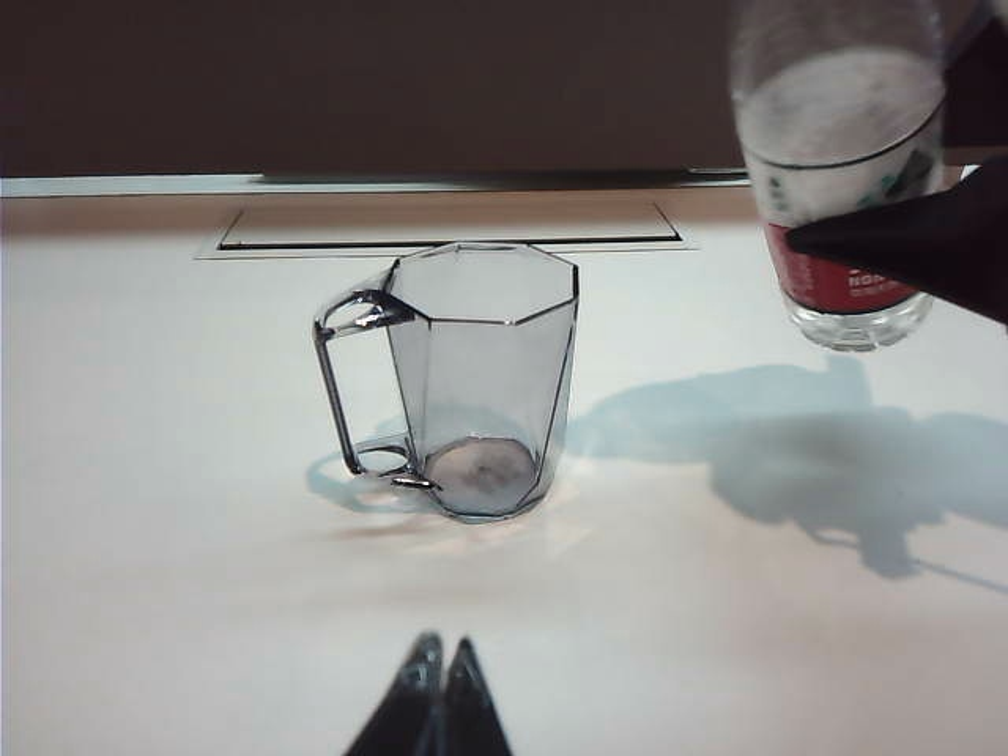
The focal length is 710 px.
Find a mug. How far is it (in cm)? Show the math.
Position in the image: (492, 440)
Endpoints: (437, 503), (448, 245)
Apparent span = sqrt((448 - 437)^2 + (503 - 245)^2) = 258 px
Actual span: about 11.4 cm
Depth = focal length * actual span / apparent span = 710 * 11.4 / 258 = 31.4 cm
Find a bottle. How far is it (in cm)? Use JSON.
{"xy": [870, 156], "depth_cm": 24.5}
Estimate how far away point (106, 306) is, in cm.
48.6
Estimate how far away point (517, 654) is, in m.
0.261
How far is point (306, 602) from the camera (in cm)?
27.9
